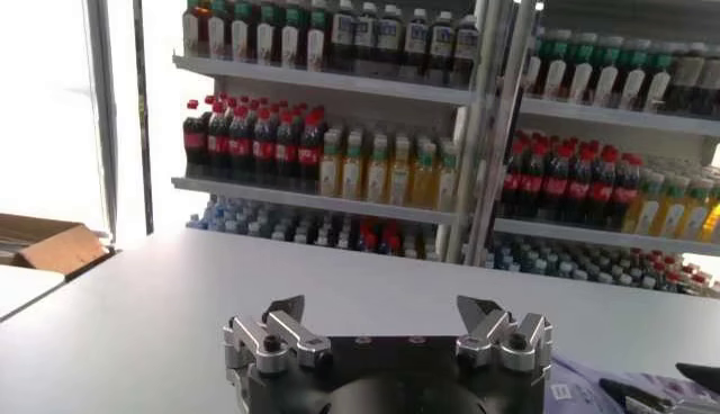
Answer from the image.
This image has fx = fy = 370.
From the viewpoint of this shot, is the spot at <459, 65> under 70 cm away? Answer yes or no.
no
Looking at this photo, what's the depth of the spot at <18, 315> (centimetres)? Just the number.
37.4
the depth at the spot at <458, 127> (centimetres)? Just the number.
138.6
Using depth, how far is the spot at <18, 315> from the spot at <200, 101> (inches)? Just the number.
37.7
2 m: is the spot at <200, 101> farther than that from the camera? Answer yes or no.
no
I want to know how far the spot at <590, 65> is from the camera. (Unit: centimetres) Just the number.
105.8
